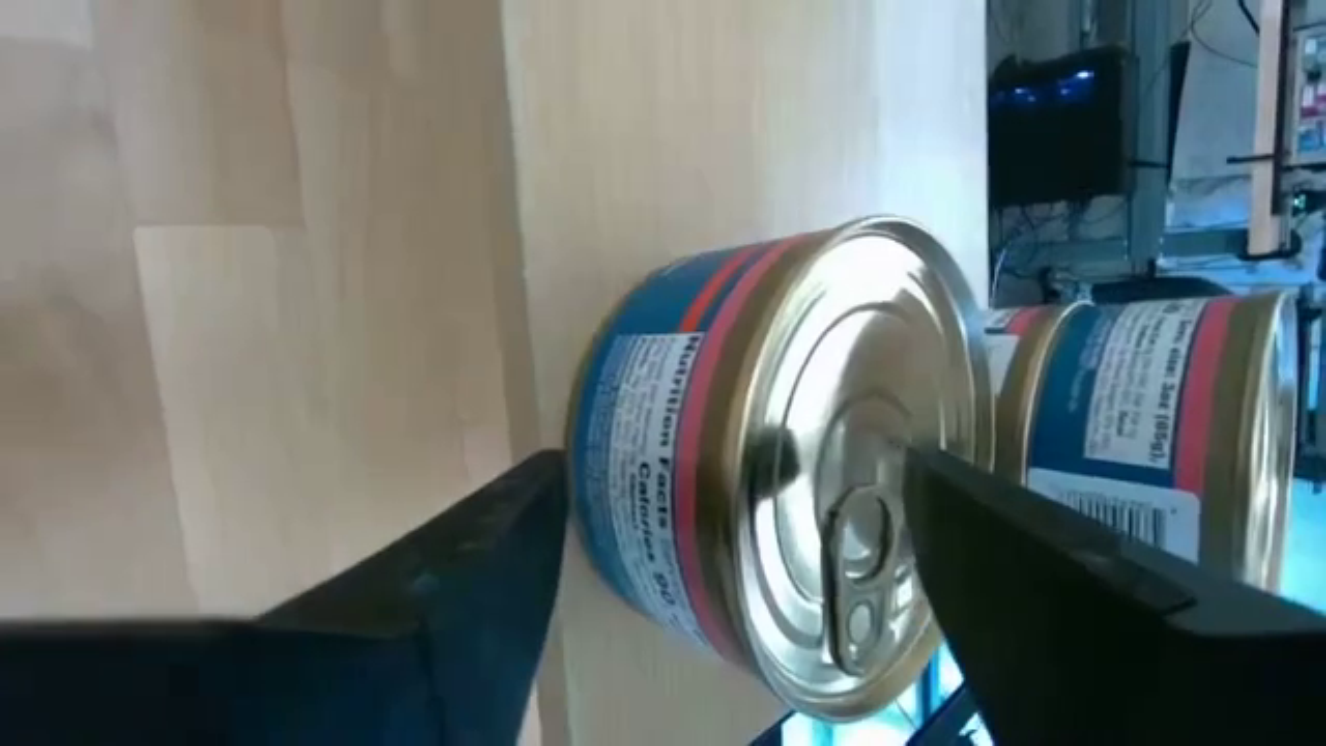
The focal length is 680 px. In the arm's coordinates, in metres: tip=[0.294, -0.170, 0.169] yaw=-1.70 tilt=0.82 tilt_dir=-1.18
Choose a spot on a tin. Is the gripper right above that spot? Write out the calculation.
Tin: at (777, 456)
Spot straight below the gripper: (724, 488)
Offset right in the image ~ -0.003 m
Offset up in the image ~ 0.007 m
Image right, in the arm's axes = (cos(yaw), sin(yaw)) = (cos(-1.70), sin(-1.70)) = (-0.129, -0.992)
Image up, in the arm's axes = (-sin(yaw), cos(yaw)) = (0.992, -0.129)
Move = offset right * image right + offset up * image up = -0.003 * (-0.129, -0.992) + 0.007 * (0.992, -0.129) = (0.007, 0.002) m
Target = tip + move = (0.294, -0.170) + (0.007, 0.002) = (0.301, -0.168) m
Distance to move = sqrt(0.007**2 + 0.002**2) = 0.007 m
Lined up (within 0.02 m)? 0.007 < 0.02, so yes
